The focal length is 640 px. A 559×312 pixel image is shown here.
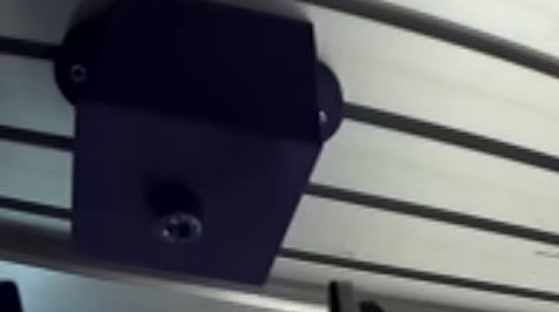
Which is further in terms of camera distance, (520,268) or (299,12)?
(520,268)

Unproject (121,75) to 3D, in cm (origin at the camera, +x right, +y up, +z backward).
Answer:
(-4.8, 2.5, -19.1)

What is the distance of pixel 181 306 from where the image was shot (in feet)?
1.142

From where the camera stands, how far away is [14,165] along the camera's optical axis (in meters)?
0.292

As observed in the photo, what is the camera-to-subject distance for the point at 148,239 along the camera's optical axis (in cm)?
21.8

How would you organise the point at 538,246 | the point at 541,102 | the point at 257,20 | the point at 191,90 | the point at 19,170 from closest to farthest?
1. the point at 191,90
2. the point at 257,20
3. the point at 541,102
4. the point at 19,170
5. the point at 538,246

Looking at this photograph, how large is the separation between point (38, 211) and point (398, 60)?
0.197 meters

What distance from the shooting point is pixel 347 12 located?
0.238m

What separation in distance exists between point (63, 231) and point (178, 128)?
0.171m

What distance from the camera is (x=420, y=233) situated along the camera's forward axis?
12.71 inches

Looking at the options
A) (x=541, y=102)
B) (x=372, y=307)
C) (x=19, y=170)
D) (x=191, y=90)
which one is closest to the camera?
(x=372, y=307)

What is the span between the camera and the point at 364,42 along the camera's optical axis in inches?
9.68

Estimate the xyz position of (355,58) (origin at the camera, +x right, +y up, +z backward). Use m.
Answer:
(0.030, 0.039, -0.251)

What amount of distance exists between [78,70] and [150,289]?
14.2 cm

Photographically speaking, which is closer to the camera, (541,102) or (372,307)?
(372,307)

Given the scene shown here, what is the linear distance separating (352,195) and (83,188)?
148 mm

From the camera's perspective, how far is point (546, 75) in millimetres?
253

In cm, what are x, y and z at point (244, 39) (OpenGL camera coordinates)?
(-1.2, 4.1, -22.0)

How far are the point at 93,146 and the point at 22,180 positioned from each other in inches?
5.14

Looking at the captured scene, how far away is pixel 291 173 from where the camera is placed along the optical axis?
0.197m

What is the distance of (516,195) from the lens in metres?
0.303

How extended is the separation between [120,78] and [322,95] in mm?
92
